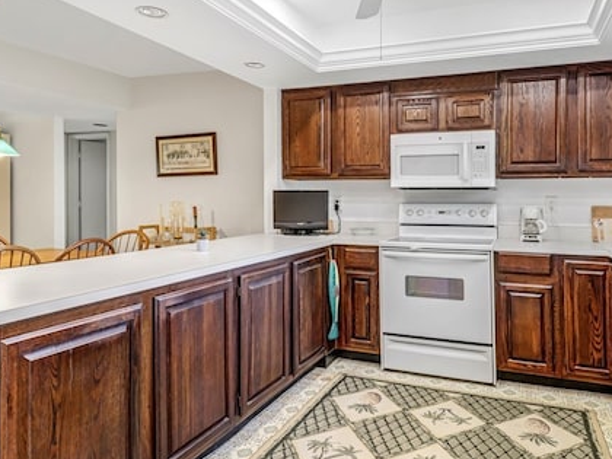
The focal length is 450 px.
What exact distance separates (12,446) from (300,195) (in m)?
2.68

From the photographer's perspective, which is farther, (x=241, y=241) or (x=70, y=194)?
(x=70, y=194)

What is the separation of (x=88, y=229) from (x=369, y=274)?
5402mm

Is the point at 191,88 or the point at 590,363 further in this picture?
the point at 191,88

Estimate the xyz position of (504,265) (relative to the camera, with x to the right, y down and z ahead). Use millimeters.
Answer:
(1321, 242, 2863)

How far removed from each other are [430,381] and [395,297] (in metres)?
0.61

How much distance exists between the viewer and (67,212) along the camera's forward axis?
22.9 ft

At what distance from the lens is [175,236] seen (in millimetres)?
4667

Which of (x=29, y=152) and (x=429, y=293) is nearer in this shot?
(x=429, y=293)

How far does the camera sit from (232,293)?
7.60ft

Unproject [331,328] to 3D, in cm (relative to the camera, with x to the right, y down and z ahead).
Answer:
(20, 74, 336)

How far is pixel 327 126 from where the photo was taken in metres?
3.75

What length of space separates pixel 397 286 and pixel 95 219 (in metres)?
5.56

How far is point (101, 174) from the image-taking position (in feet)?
23.8

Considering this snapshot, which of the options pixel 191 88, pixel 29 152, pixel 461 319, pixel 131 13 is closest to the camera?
pixel 131 13

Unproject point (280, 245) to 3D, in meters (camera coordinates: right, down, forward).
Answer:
(-0.16, 0.10, 3.00)

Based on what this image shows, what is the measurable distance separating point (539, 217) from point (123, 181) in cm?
431

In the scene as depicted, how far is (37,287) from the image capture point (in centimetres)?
167

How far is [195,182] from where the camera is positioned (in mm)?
4866

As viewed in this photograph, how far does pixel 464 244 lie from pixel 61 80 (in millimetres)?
4074

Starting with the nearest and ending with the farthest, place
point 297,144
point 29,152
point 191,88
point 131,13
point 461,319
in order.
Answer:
point 131,13
point 461,319
point 297,144
point 191,88
point 29,152

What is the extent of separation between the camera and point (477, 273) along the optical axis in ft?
9.52

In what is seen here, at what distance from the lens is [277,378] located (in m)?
2.76
